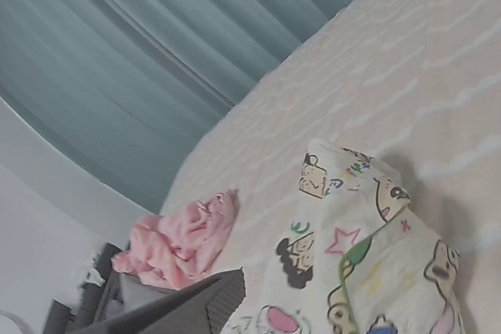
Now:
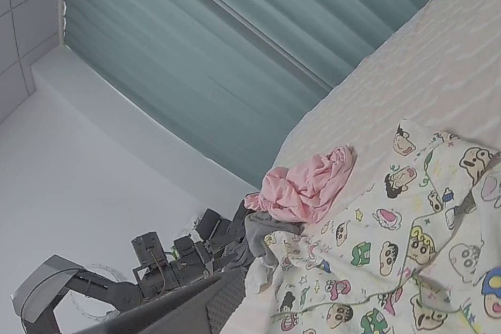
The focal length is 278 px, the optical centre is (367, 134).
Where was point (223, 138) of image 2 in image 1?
[119, 162]
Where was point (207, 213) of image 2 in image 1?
[107, 248]
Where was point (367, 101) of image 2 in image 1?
[261, 129]
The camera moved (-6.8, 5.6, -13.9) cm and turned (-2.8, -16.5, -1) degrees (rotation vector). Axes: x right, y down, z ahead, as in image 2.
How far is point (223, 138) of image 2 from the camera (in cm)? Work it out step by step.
Match in image 1: (119, 162)
Lens distortion: too large to triangulate
Estimated depth ≈ 237.0 cm
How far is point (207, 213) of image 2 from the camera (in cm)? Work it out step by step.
Match in image 1: (107, 248)
Lens distortion: too large to triangulate
Estimated depth ≈ 241.0 cm
